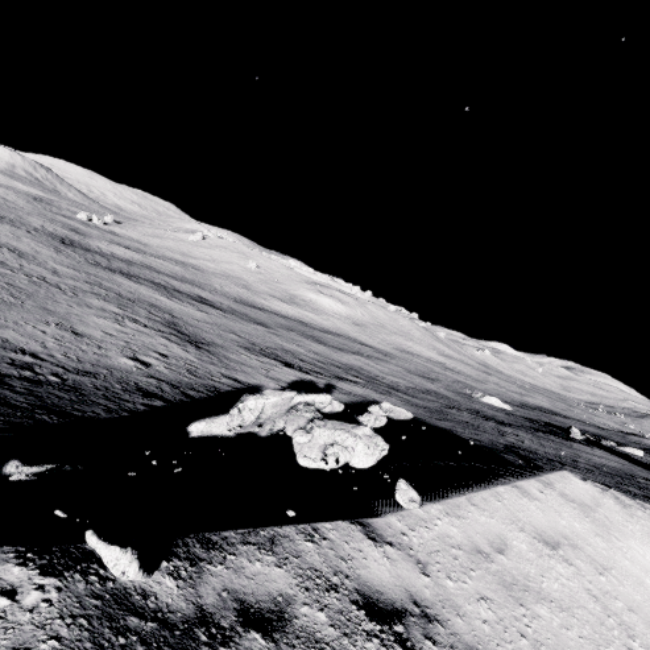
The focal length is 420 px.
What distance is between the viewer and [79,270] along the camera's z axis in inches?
1799

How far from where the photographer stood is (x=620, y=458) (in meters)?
44.0

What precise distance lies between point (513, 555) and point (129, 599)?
5269 mm

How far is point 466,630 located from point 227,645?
2.70 meters

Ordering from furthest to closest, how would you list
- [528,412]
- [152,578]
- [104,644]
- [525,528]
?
[528,412] > [525,528] > [152,578] > [104,644]

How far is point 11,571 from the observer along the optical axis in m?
2.83

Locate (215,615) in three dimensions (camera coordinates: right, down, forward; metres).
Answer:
(-0.80, 2.14, 3.22)

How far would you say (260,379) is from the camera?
30451mm

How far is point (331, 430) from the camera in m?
7.06

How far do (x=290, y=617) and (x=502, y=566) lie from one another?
3.63 meters

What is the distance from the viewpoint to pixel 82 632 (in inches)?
103

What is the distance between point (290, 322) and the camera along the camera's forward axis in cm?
7225

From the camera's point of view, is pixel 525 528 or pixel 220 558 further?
pixel 525 528

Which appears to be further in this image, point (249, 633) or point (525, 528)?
point (525, 528)

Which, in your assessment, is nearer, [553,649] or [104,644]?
[104,644]

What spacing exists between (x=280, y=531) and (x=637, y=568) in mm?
6952

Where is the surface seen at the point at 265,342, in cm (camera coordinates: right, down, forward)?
(-640, 184, 4608)

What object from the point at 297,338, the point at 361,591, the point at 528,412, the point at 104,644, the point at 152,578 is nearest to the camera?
the point at 104,644

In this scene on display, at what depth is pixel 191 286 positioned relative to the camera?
225 feet

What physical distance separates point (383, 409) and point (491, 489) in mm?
3010

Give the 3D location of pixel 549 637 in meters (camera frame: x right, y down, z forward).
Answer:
(2.59, 3.60, 4.97)

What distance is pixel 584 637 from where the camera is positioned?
528cm

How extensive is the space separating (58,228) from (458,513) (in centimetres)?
8862
